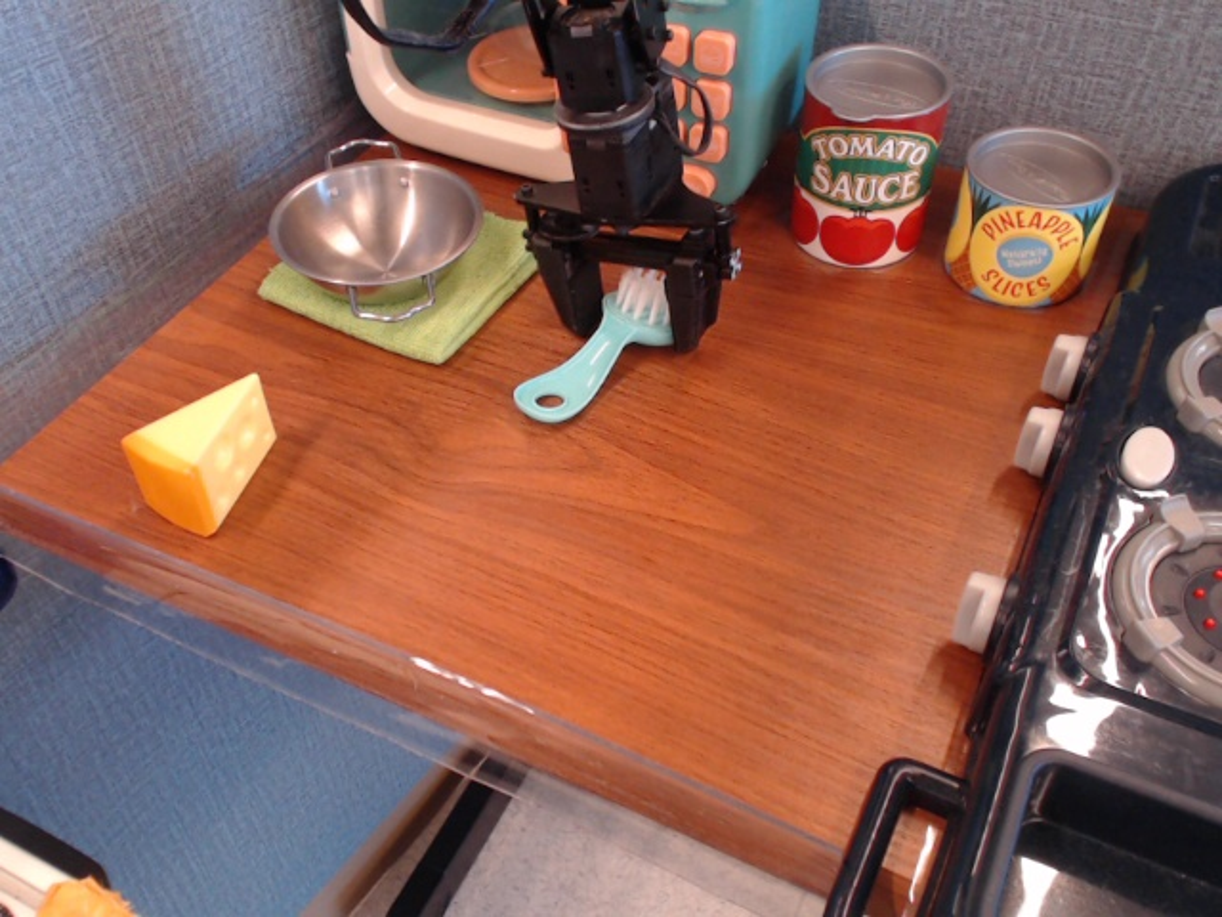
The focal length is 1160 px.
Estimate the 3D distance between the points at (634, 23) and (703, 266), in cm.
10.0
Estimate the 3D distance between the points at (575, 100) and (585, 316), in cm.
11.6
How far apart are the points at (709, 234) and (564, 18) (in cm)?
10.2
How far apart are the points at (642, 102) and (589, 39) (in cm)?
3.5
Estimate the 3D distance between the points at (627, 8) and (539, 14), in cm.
3.3
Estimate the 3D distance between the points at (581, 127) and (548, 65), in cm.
2.9
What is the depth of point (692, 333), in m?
0.501
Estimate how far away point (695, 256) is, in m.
0.475
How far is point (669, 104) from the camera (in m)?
0.477
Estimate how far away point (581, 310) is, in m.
0.534
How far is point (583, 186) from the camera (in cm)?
47.6
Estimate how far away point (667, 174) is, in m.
0.489
